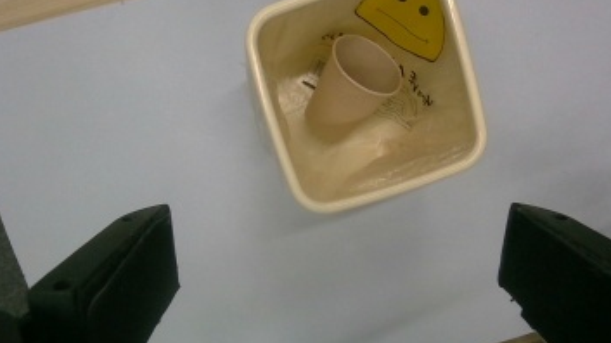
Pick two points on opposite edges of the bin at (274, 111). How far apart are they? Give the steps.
Real size ≈ 15.6 cm
Edges: (267, 117), (470, 59)
Size in pixels = √((470 − 267)² + (117 − 59)²) = 211 px
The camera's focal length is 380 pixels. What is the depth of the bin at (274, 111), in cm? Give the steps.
Distance from the camera = focal length × real size / size in pixels = 380 × 15.6 / 211 = 28.1 cm
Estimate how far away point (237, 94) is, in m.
0.403
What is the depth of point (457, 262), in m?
0.451
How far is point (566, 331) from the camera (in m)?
0.078
